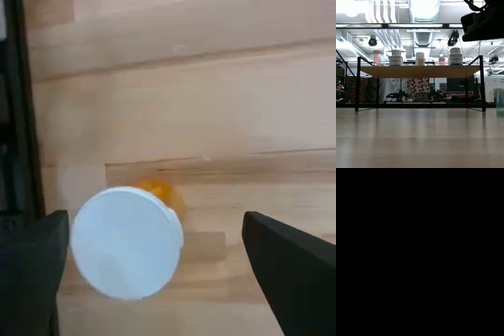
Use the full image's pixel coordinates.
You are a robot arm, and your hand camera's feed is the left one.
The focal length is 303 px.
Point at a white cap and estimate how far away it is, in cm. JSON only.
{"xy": [127, 243], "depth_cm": 12.6}
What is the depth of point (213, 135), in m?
0.174
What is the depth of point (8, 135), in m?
0.181
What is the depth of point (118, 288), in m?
0.124
